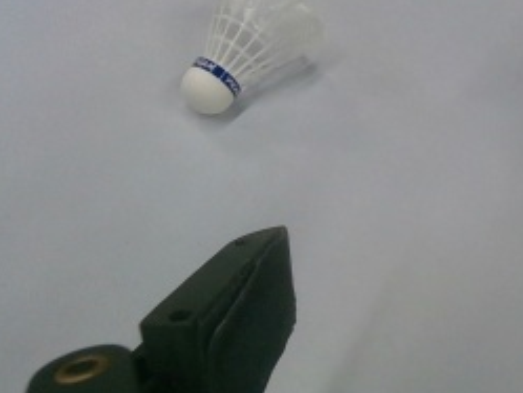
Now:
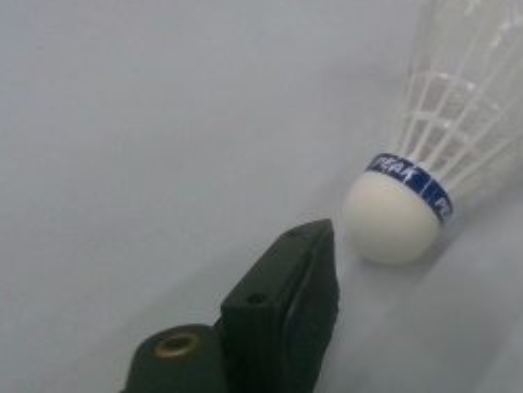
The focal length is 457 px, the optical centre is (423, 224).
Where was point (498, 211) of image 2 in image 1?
[277, 91]
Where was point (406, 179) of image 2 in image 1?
[211, 70]
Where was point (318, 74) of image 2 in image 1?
[166, 14]
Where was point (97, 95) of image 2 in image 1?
[27, 28]
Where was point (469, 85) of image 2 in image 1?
[238, 22]
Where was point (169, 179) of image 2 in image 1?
[82, 76]
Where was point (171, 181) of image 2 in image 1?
[84, 77]
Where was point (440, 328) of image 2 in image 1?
[238, 145]
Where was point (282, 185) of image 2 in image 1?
[149, 79]
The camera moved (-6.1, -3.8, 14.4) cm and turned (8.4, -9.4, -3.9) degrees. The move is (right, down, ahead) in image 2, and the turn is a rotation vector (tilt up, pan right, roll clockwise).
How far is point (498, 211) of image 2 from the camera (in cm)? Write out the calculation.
Match in image 1: (277, 91)
Lens distortion: small
Without the rotation = (277, 91) rotated by (-8.4, 9.4, 3.9) degrees = (366, 158)
Disparity in x = 366 − 498 = -132 px
Pixels from centre = 366 − 423 = -57 px
Depth = (focal length × move right − pixels from centre × move ahead) ÷ disparity = (457 × (-6.1) − (-57) × 14.4) ÷ (-132) = (-2787.7 − (-820.8)) ÷ (-132) = -1966.9 ÷ (-132) = 14.9 cm
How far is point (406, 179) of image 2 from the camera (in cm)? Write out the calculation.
Match in image 1: (211, 70)
Lens distortion: small
Without the rotation = (211, 70) rotated by (-8.4, 9.4, 3.9) degrees = (310, 138)
Disparity in x = 310 − 406 = -96 px
Pixels from centre = 310 − 423 = -113 px
Depth = (focal length × move right − pixels from centre × move ahead) ÷ disparity = (457 × (-6.1) − (-113) × 14.4) ÷ (-96) = (-2787.7 − (-1627.2)) ÷ (-96) = -1160.5 ÷ (-96) = 12.1 cm
